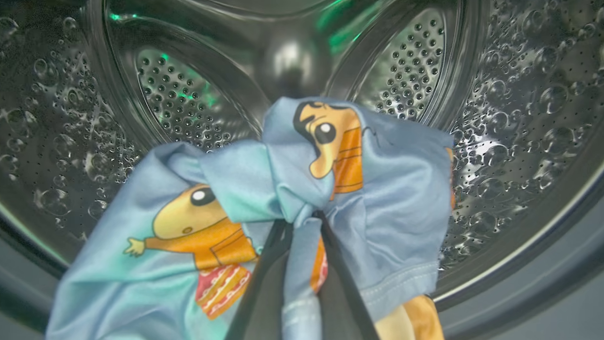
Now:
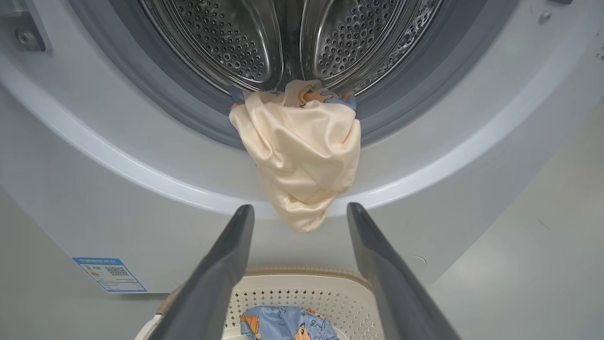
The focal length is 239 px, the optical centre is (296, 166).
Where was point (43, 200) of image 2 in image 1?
out of view
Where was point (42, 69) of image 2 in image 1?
out of view
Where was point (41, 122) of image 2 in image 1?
out of view
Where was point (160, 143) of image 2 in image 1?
out of view
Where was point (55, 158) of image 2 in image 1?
out of view
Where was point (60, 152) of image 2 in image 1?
out of view
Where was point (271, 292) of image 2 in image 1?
out of view
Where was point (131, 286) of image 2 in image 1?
out of view
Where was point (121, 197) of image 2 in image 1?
out of view
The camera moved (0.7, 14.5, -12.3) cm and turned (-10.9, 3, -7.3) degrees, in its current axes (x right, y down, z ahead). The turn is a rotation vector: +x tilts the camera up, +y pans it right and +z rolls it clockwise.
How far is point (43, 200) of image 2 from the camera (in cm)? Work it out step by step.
Match in image 1: out of view, so can't triangulate
Estimated depth ≈ 20.5 cm
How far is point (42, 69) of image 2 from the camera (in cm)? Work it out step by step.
Match in image 1: out of view, so can't triangulate
Estimated depth ≈ 15.4 cm
